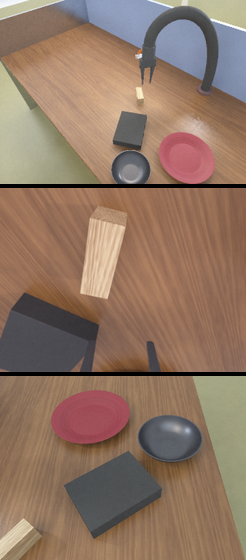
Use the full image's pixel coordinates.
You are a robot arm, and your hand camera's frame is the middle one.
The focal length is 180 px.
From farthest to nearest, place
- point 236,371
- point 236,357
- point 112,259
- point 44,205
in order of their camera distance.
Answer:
point 236,371 → point 236,357 → point 44,205 → point 112,259

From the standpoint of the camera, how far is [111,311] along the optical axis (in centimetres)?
30.4

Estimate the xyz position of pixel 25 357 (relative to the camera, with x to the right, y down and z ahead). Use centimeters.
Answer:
(-17.8, 14.1, 32.1)

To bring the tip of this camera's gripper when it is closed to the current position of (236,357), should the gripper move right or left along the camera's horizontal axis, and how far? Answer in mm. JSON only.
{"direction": "right", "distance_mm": 234}

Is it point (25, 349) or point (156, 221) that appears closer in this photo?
point (156, 221)

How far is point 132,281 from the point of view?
0.871 feet

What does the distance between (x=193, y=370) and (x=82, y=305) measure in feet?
0.974

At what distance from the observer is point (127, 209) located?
0.207 m

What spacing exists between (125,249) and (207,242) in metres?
0.105

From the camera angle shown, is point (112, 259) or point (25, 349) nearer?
point (112, 259)

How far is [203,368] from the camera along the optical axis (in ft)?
1.287

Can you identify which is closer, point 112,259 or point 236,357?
point 112,259

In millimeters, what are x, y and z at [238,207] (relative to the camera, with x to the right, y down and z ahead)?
(132, -82, 201)

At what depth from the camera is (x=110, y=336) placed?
342mm

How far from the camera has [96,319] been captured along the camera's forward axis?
0.316 m

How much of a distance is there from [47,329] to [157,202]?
0.238 meters

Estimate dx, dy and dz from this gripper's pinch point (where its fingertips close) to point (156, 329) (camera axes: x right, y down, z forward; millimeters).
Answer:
(64, 42, 186)

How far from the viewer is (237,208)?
202mm

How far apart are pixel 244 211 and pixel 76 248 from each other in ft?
0.686

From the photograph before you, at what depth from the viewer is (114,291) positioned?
278mm

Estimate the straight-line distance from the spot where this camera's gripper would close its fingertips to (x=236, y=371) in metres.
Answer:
0.393

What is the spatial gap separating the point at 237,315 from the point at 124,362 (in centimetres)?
24.7

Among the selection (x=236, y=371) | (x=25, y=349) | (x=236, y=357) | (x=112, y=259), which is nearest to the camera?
(x=112, y=259)

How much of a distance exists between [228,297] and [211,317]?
0.159ft

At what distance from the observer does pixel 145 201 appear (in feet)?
0.660

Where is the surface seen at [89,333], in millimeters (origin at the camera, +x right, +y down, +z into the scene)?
(-57, 90, 298)

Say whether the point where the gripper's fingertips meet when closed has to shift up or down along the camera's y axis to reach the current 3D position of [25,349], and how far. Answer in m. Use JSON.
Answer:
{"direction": "down", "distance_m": 0.071}
